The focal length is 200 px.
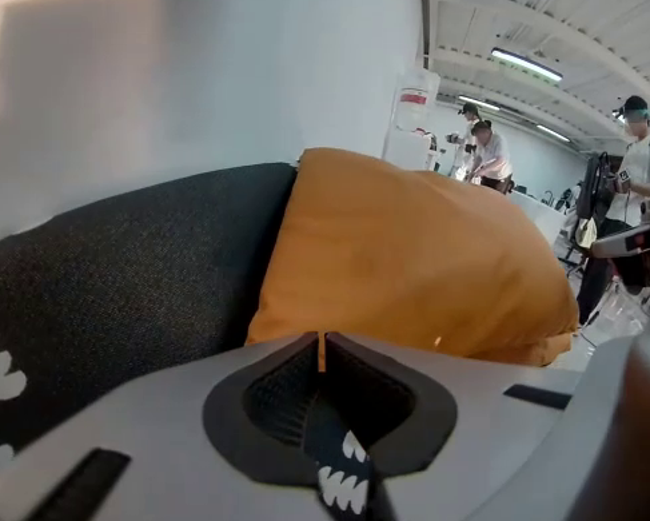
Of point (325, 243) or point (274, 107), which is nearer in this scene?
point (325, 243)

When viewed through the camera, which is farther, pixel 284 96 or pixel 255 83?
pixel 284 96

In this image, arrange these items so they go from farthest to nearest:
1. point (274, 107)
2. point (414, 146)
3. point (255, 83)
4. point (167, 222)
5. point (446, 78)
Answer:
1. point (446, 78)
2. point (414, 146)
3. point (274, 107)
4. point (255, 83)
5. point (167, 222)

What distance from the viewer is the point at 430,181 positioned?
0.229m

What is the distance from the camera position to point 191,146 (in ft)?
0.613

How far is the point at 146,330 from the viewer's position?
0.135m

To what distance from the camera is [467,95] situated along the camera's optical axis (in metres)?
3.642

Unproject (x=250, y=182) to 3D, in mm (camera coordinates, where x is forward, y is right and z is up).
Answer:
(260, -106, 110)

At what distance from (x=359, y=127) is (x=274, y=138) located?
1.819 ft

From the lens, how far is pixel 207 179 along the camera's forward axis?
0.209m

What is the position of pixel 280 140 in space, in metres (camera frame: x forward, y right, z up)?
(0.331, -0.082, 0.223)

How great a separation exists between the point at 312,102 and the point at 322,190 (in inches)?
11.99

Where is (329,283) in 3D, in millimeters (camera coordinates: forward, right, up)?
(165, 3, -19)

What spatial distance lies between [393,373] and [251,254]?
0.204m

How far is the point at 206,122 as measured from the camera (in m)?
0.188

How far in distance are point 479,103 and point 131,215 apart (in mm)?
6901

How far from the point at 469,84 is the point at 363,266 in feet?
20.925

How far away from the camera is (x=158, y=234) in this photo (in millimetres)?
154

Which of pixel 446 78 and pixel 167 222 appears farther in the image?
pixel 446 78

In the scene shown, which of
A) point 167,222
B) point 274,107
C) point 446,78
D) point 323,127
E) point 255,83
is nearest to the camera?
point 167,222

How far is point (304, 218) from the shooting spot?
0.656 feet

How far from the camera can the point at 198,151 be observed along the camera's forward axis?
0.650 ft

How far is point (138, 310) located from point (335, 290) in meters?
0.169
